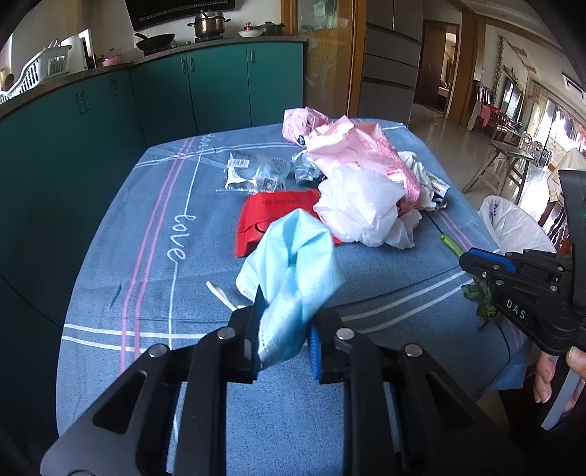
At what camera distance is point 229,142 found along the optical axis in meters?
0.379

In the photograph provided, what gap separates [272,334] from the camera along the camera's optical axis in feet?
0.265

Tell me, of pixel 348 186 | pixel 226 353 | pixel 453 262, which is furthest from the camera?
pixel 453 262

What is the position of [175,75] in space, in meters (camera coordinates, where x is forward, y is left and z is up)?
(1.141, 0.755, 1.111)

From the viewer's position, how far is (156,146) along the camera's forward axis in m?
0.399

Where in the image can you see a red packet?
(275,216)

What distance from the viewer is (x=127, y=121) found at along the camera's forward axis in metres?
1.052

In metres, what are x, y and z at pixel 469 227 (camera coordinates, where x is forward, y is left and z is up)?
(0.225, -0.248, 0.011)

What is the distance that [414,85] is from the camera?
1467 millimetres

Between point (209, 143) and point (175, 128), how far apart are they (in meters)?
1.407

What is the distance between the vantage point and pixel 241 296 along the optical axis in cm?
16.8

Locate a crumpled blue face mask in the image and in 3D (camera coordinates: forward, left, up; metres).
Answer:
(293,271), at (0.095, -0.004, -0.015)

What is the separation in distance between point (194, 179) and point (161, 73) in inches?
58.98

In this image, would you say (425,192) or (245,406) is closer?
(245,406)

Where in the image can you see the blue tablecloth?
(154, 227)

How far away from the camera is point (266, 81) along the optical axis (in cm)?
138.7

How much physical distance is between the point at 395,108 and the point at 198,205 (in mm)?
2089

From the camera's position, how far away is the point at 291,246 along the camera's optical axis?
101mm

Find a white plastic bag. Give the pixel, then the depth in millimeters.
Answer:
(359, 209), 160 millimeters

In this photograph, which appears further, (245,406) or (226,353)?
(245,406)

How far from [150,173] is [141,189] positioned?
0.161 ft
